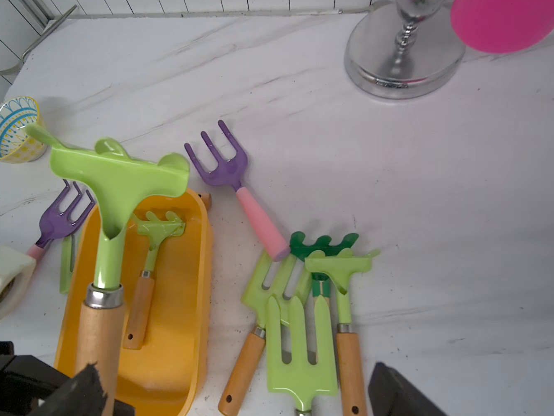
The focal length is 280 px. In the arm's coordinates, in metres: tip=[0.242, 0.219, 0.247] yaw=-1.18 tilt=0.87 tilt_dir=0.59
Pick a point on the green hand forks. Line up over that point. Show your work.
Green hand forks: at (299, 353)
Going straight down, the gripper lands at: (289, 358)
Gap right in the picture: about 0.013 m
Gap up in the picture: about 0.005 m
Picture right, in the arm's axes = (cos(yaw), sin(yaw)) = (cos(-1.18), sin(-1.18)) = (0.381, -0.925)
Picture up, in the arm's axes = (-sin(yaw), cos(yaw)) = (0.925, 0.381)
Move = gap right * picture right + gap up * picture up = 0.013 * (0.381, -0.925) + 0.005 * (0.925, 0.381) = (0.010, -0.010) m
New position = tip + move = (0.242, 0.219) + (0.010, -0.010) = (0.252, 0.209) m
Distance to move = sqrt(0.010^2 + (-0.010)^2) = 0.014 m
Lined up before the move (within 0.02 m)? 0.014 < 0.02, so yes
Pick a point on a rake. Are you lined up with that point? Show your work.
Rake: at (115, 181)
Going straight down, the gripper lands at: (289, 358)
Gap right in the picture: about -0.075 m
Gap up in the picture: about 0.089 m
Picture right, in the arm's axes = (cos(yaw), sin(yaw)) = (cos(-1.18), sin(-1.18)) = (0.381, -0.925)
Picture up, in the arm's axes = (-sin(yaw), cos(yaw)) = (0.925, 0.381)
Move = gap right * picture right + gap up * picture up = -0.075 * (0.381, -0.925) + 0.089 * (0.925, 0.381) = (0.054, 0.103) m
New position = tip + move = (0.242, 0.219) + (0.054, 0.103) = (0.296, 0.322) m
Distance to move = sqrt(0.054^2 + 0.103^2) = 0.116 m
Lined up (within 0.02 m)? 0.116 >= 0.02, so no
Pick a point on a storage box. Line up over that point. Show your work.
Storage box: at (202, 276)
Going straight down, the gripper lands at: (289, 358)
Gap right in the picture: about -0.082 m
Gap up in the picture: about 0.074 m
Picture right, in the arm's axes = (cos(yaw), sin(yaw)) = (cos(-1.18), sin(-1.18)) = (0.381, -0.925)
Picture up, in the arm's axes = (-sin(yaw), cos(yaw)) = (0.925, 0.381)
Move = gap right * picture right + gap up * picture up = -0.082 * (0.381, -0.925) + 0.074 * (0.925, 0.381) = (0.037, 0.104) m
New position = tip + move = (0.242, 0.219) + (0.037, 0.104) = (0.279, 0.323) m
Distance to move = sqrt(0.037^2 + 0.104^2) = 0.110 m
Lined up before the move (within 0.02 m)? 0.110 >= 0.02, so no
